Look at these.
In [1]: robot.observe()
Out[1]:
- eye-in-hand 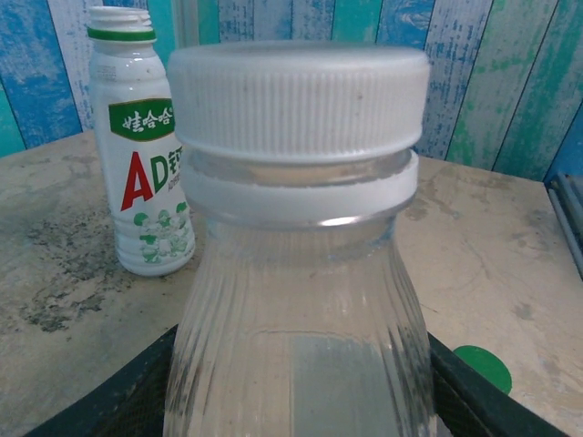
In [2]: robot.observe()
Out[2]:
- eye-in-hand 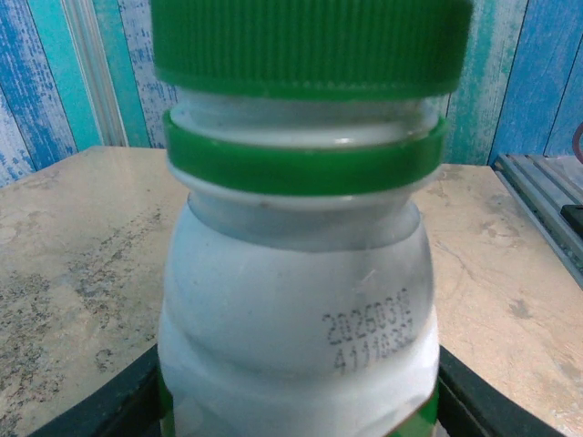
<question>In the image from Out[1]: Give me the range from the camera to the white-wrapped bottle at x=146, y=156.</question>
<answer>24.7 cm</answer>
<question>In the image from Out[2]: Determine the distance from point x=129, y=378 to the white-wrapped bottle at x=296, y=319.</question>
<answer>3.6 cm</answer>
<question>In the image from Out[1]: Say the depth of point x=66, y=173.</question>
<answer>45.5 cm</answer>
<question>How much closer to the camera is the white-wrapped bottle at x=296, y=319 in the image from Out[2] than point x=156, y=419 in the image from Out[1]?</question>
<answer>2.1 cm</answer>
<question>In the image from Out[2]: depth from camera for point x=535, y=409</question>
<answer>20.6 cm</answer>
